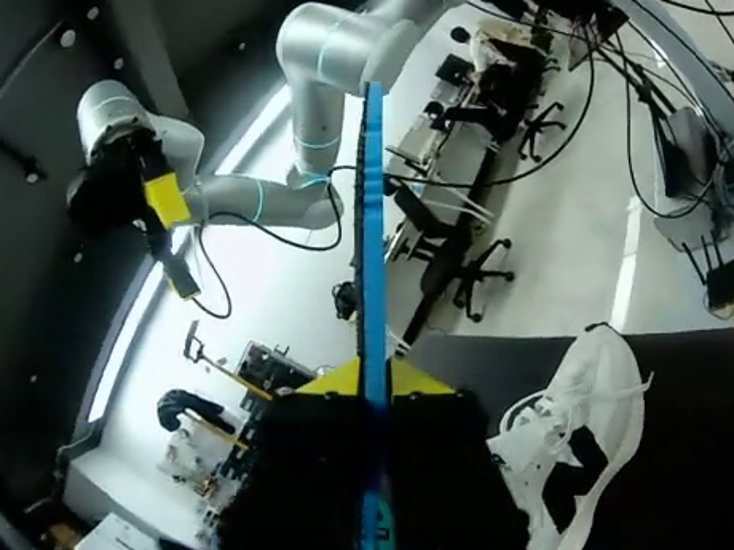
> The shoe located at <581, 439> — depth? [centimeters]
Around 22.0 centimeters.
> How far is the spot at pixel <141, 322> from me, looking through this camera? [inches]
Roughly 114.4 inches from the viewpoint.
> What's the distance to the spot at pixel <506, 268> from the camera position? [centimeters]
That's 230.2 centimeters.
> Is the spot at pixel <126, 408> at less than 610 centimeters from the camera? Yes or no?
Yes.
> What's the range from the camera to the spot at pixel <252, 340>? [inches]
The spot at pixel <252, 340> sits about 122.0 inches away.
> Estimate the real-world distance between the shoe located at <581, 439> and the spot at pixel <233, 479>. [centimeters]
My estimate is 344.9 centimeters.
